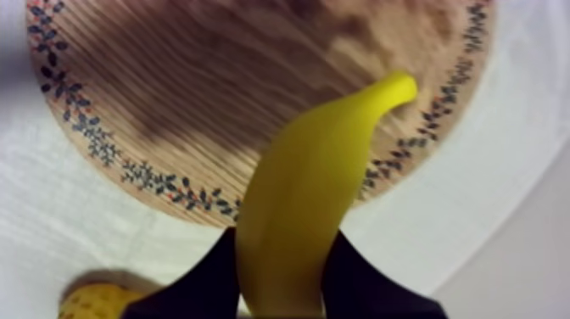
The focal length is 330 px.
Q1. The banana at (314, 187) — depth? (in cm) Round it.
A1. 9 centimetres

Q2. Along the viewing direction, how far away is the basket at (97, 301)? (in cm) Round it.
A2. 23 centimetres

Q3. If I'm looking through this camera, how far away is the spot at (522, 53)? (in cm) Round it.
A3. 22 centimetres

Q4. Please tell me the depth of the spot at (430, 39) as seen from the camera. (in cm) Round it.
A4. 19 centimetres

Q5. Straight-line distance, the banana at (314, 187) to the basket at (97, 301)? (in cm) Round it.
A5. 25 centimetres

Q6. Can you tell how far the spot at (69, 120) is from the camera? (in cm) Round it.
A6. 16 centimetres

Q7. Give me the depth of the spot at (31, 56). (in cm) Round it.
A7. 14 centimetres

